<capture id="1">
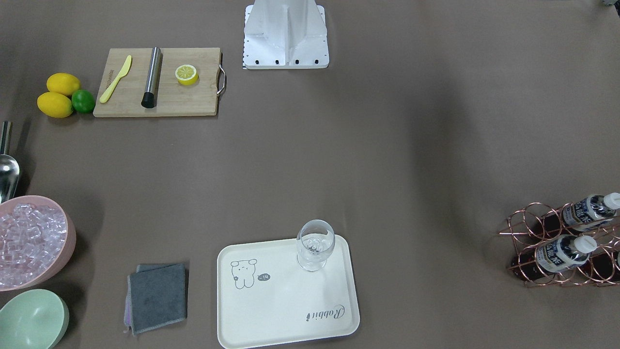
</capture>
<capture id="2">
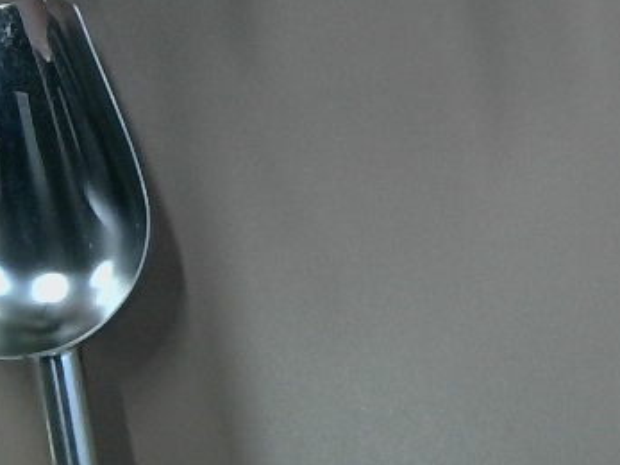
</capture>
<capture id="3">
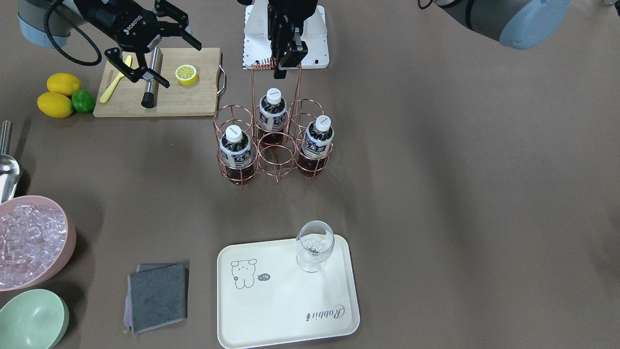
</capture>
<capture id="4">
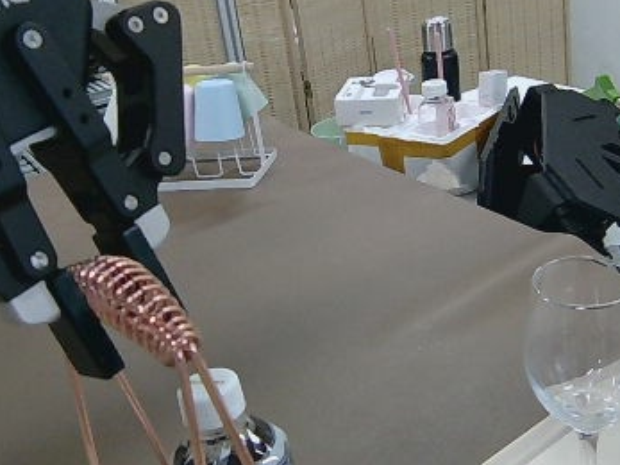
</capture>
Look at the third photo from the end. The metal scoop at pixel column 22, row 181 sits 335 mm from the camera.
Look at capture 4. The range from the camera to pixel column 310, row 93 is 2119 mm.
